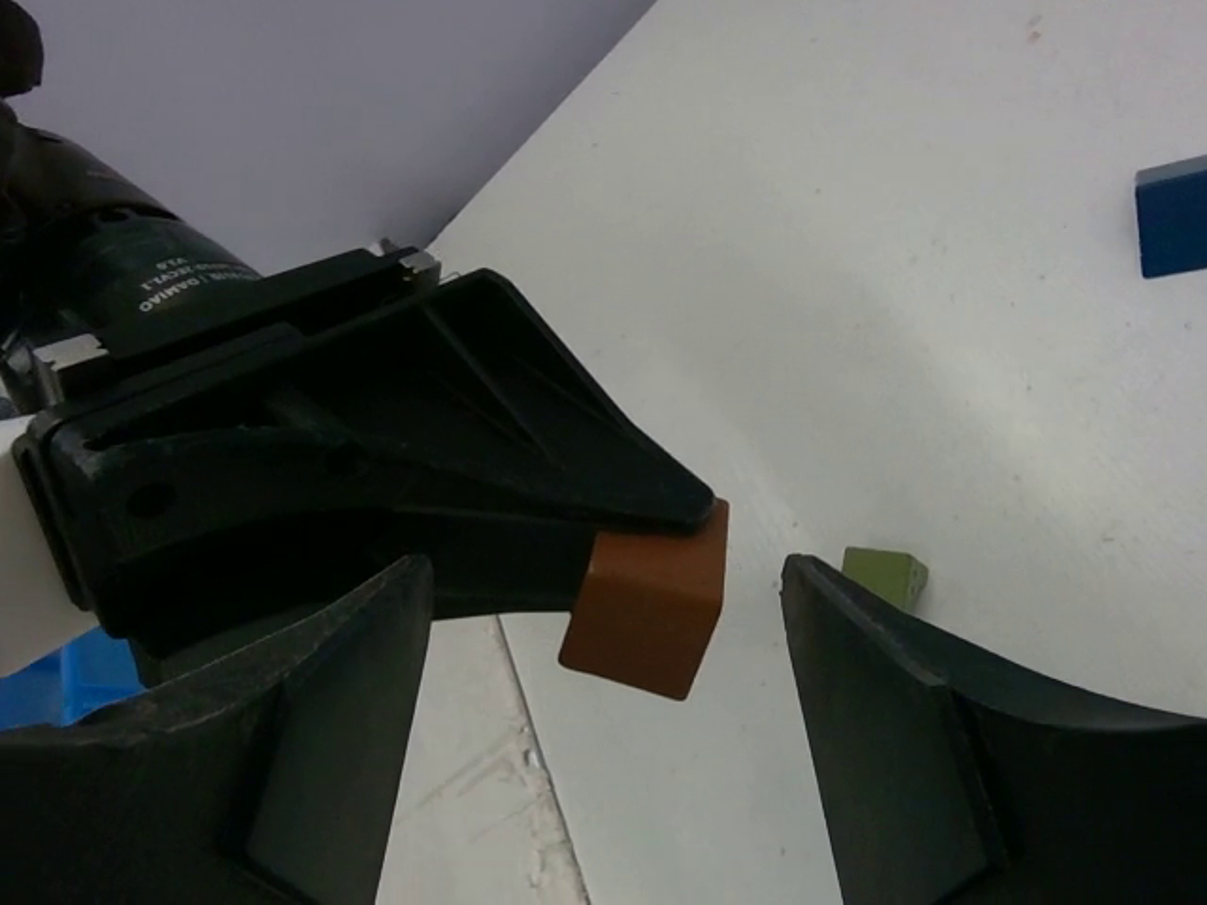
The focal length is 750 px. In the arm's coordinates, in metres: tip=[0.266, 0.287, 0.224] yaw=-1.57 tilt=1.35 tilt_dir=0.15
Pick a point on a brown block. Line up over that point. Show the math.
Brown block: pixel (647, 611)
Spot straight below the gripper: (611, 553)
Offset right in the image ≈ 0.005 m
Offset up in the image ≈ -0.011 m
Image right, in the arm's axes = (cos(yaw), sin(yaw)) = (cos(-1.57), sin(-1.57)) = (0.001, -1.000)
Image up, in the arm's axes = (-sin(yaw), cos(yaw)) = (1.000, 0.001)
Move = offset right · image right + offset up · image up = 0.005 · (0.001, -1.000) + (-0.011) · (1.000, 0.001) = (-0.011, -0.005) m
New position = tip + move = (0.266, 0.287) + (-0.011, -0.005) = (0.255, 0.282) m
Distance to move = √((-0.011)² + (-0.005)²) = 0.012 m
Lined up to begin with (within 0.02 m)? 0.012 < 0.02, so yes
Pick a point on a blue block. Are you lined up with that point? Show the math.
Blue block: pixel (1172, 193)
Spot straight below the gripper: (611, 553)
Offset right in the image ≈ 0.142 m
Offset up in the image ≈ 0.190 m
Image right, in the arm's axes = (cos(yaw), sin(yaw)) = (cos(-1.57), sin(-1.57)) = (0.001, -1.000)
Image up, in the arm's axes = (-sin(yaw), cos(yaw)) = (1.000, 0.001)
Move = offset right · image right + offset up · image up = 0.142 · (0.001, -1.000) + 0.190 · (1.000, 0.001) = (0.190, -0.142) m
New position = tip + move = (0.266, 0.287) + (0.190, -0.142) = (0.456, 0.145) m
Distance to move = √(0.190² + (-0.142)²) = 0.237 m
Lined up (within 0.02 m)? 0.237 ≥ 0.02, so no
